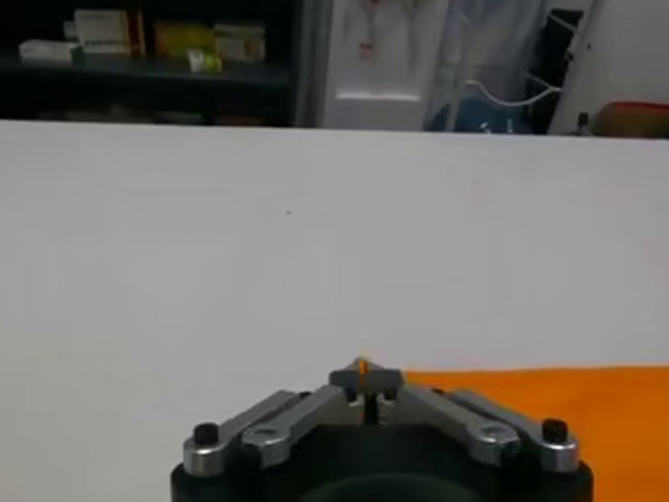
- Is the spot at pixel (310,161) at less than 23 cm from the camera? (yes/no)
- no
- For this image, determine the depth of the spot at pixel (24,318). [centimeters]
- about 24.0 cm
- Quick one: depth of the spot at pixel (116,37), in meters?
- about 1.479 m
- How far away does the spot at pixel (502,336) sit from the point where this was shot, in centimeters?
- about 26.1 cm
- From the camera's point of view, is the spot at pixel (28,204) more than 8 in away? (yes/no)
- yes
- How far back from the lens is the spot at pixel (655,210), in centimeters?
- about 38.0 cm
